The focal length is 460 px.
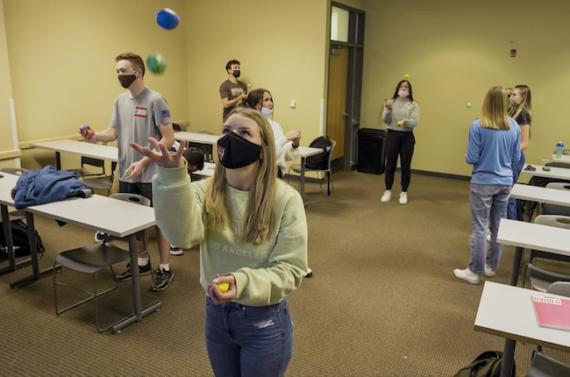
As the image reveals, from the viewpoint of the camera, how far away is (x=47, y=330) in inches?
121

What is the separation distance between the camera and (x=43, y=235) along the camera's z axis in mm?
4770

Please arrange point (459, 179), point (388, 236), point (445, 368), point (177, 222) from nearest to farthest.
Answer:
point (177, 222) → point (445, 368) → point (388, 236) → point (459, 179)

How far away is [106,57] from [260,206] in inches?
238

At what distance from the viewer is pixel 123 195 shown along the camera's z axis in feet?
11.3

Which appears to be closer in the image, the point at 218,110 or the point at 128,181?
the point at 128,181

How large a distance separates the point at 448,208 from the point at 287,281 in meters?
5.22

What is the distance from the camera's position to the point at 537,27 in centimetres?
672

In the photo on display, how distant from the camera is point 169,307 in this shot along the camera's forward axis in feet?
11.1

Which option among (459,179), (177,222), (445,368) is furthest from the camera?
(459,179)

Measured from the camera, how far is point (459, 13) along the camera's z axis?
7.17 m

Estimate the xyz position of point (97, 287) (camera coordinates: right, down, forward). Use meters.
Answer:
(-1.50, 0.79, 3.68)

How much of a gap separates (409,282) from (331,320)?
981mm

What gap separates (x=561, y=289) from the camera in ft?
7.03

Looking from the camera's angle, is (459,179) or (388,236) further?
(459,179)

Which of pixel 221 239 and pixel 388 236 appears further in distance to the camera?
pixel 388 236

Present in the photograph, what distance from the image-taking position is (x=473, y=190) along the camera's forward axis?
146 inches

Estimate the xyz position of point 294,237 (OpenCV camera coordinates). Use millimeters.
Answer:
(28, 150, 1411)

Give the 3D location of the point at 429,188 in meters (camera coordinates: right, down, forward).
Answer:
(2.24, 0.01, 7.13)

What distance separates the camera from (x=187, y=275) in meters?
3.90

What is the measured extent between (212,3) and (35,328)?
20.0 feet

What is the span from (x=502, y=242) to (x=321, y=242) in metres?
2.22

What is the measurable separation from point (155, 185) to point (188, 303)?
7.67 feet
